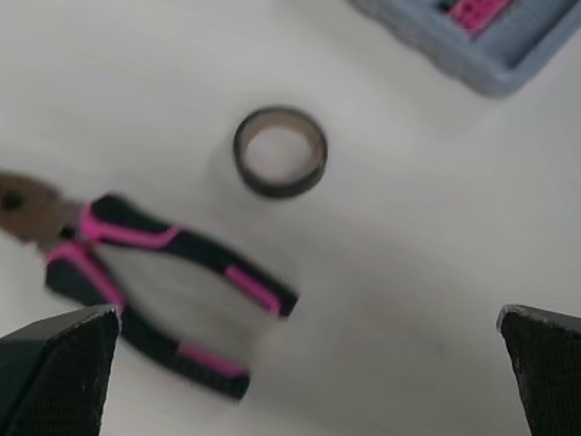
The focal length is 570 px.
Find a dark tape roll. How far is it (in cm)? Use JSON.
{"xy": [269, 117], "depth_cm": 25.8}
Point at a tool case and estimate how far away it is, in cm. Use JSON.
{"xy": [491, 5], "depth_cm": 26.0}
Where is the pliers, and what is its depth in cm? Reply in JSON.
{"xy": [23, 206], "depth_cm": 23.9}
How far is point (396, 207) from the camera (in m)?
0.25
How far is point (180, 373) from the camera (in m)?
0.22
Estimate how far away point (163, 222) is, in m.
0.24
